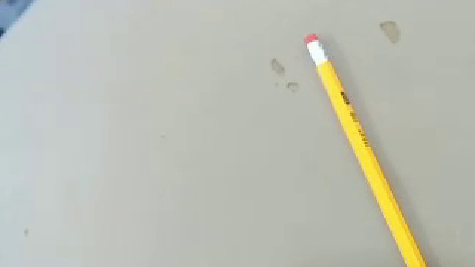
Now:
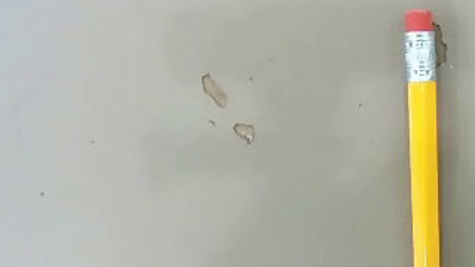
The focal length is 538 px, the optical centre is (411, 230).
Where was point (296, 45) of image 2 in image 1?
[322, 40]
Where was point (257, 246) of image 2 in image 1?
[296, 153]
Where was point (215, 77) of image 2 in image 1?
[278, 60]
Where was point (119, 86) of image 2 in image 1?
[223, 70]
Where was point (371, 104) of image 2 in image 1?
[362, 65]
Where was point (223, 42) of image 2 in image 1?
[283, 42]
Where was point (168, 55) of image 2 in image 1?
[253, 51]
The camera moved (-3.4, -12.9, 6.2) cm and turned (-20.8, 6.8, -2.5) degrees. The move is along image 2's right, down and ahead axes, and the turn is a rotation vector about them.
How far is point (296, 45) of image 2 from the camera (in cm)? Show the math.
Same point in image 1: (322, 40)
Lens distortion: too large to triangulate
Depth: about 13.1 cm
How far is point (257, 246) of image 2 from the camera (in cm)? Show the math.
Same point in image 1: (296, 153)
Lens distortion: small
Without the rotation = (296, 153) rotated by (20.8, -6.8, 2.5) degrees = (215, -83)
Parallax in y = -83 - 246 = -329 px
Pixels from centre = -83 - 230 = -313 px
Depth = (focal length * move down - pixels from centre * move ahead) / parallax = (538 * (-12.9) - (-313) * 6.2) / (-329) = (-6940.2 - (-1940.6)) / (-329) = -4999.6 / (-329) = 15.2 cm
